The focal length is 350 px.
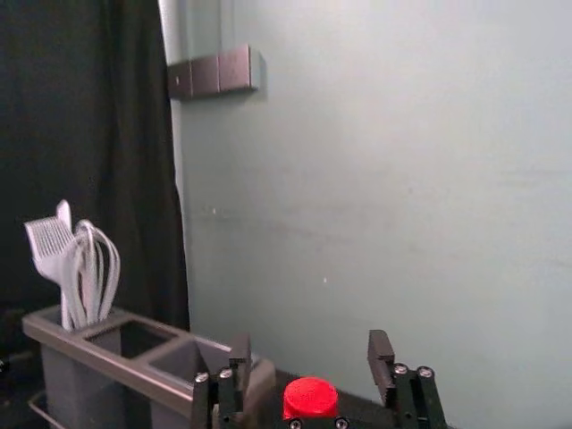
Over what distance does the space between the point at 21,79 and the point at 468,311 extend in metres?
0.99

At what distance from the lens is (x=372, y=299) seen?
2.395ft

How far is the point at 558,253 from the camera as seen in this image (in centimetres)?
56.2

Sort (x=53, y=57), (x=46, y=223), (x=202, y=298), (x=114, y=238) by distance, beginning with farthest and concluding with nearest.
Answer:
(x=202, y=298), (x=114, y=238), (x=53, y=57), (x=46, y=223)

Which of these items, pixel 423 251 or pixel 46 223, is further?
pixel 423 251

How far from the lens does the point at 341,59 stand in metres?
0.70

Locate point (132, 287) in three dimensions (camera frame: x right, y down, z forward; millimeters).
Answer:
(-411, 194, 942)

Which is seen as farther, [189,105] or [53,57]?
[189,105]

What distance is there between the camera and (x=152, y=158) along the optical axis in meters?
0.90

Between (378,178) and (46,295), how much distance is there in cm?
77.6

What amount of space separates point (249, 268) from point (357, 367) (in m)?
0.34

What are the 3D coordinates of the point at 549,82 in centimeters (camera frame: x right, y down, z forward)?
(40.9, -20.6, 54.0)

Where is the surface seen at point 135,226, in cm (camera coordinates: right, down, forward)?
(-38.6, 2.9, 90.3)

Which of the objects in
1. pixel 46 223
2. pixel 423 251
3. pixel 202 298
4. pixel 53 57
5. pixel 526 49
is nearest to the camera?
pixel 46 223

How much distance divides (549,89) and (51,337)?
2.346 ft

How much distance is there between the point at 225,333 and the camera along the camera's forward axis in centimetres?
94.9

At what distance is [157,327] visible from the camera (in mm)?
294

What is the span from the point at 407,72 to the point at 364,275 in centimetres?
40.2

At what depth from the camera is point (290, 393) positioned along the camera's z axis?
0.635 ft

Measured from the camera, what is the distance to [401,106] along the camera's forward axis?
65.2cm

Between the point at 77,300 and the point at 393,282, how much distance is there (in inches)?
22.25

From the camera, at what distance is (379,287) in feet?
2.36

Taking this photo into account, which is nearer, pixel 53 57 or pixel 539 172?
pixel 539 172
